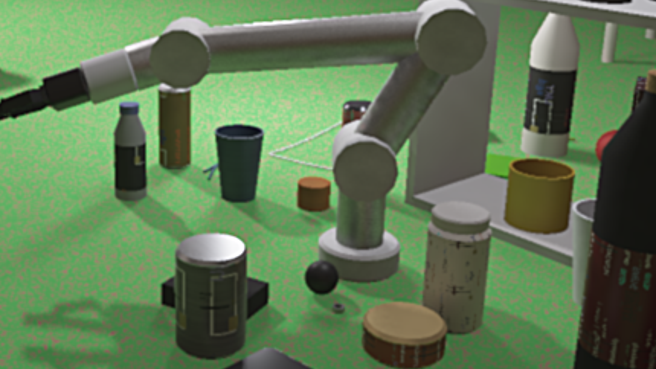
What's the distance to the cylinder near column 313, row 194 from the camera position, in cm?
By my estimate, the cylinder near column 313, row 194 is 133 centimeters from the camera.
Compare pixel column 221, row 269 with pixel column 614, row 83: which one is closer to the camera?
Weighing pixel column 221, row 269 against pixel column 614, row 83 for camera distance, the nearer is pixel column 221, row 269.
Depth estimate for pixel column 153, row 128, please. Answer in cm.
From where the picture was taken, pixel column 153, row 128 is about 168 centimeters away.
